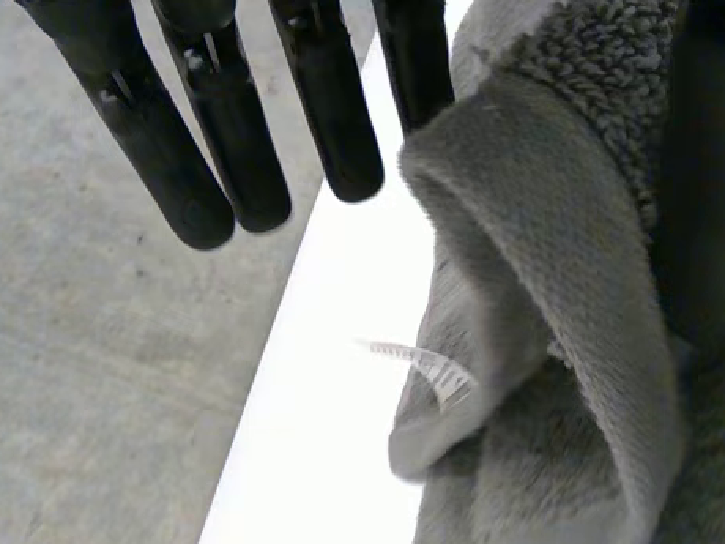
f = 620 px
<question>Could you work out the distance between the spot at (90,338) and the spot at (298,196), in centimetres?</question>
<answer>In the real scene, the spot at (90,338) and the spot at (298,196) are separated by 30.1 cm, point to point.</answer>
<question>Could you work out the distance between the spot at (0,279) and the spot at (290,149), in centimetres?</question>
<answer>In the real scene, the spot at (0,279) and the spot at (290,149) are separated by 36.7 cm, point to point.</answer>
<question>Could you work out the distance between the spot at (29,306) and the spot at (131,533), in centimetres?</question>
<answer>In the real scene, the spot at (29,306) and the spot at (131,533) are separated by 23.8 cm, point to point.</answer>
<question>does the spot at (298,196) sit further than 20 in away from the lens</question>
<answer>yes</answer>
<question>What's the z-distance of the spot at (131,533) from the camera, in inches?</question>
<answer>In this image, the depth of the spot at (131,533) is roughly 22.8 in.</answer>
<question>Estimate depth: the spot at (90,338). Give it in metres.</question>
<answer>Seen from the camera, the spot at (90,338) lies at a depth of 0.625 m.</answer>
